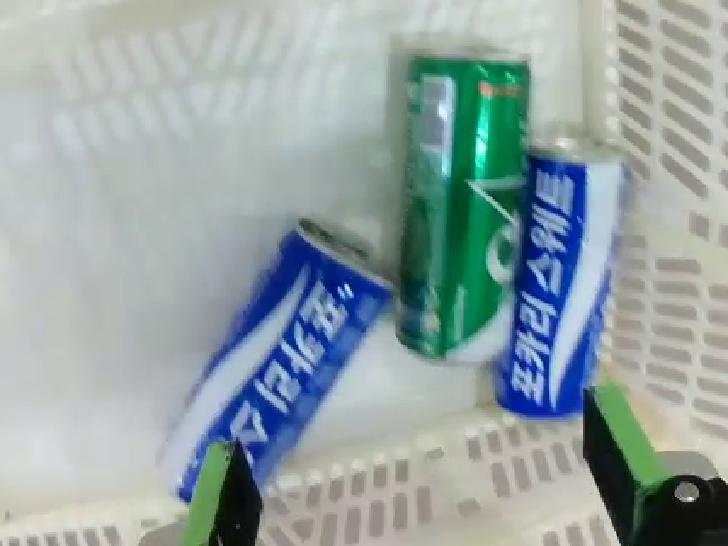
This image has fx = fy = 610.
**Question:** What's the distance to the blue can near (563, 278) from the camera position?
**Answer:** Around 26.0 centimetres.

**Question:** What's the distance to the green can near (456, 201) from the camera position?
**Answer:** Around 23.5 centimetres.

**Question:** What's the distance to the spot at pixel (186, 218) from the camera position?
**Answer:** Around 25.5 centimetres.

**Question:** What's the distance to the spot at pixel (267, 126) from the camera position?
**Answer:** Around 24.9 centimetres.

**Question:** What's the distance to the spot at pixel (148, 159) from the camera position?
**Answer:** Around 24.2 centimetres.

